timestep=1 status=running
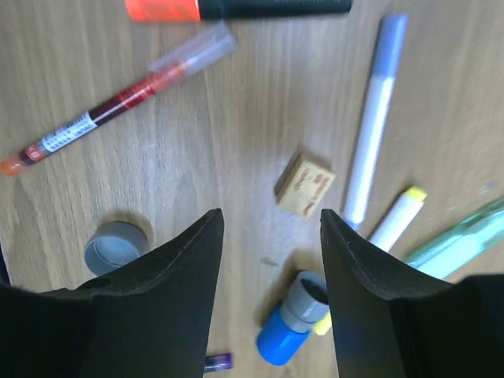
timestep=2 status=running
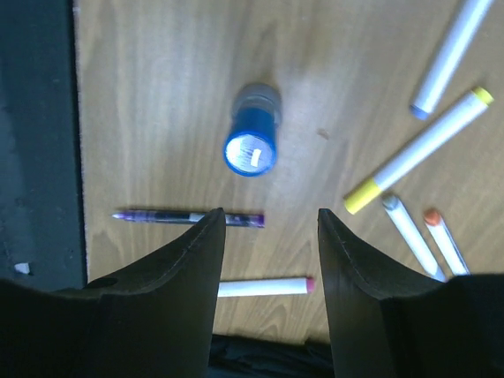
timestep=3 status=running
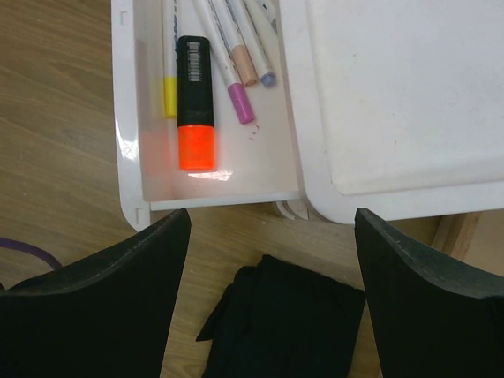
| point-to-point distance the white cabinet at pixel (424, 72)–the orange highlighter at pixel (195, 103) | 16 cm |
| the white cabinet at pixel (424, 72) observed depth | 21 cm |
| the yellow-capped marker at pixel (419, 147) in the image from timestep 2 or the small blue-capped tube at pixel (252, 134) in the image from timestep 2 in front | the small blue-capped tube |
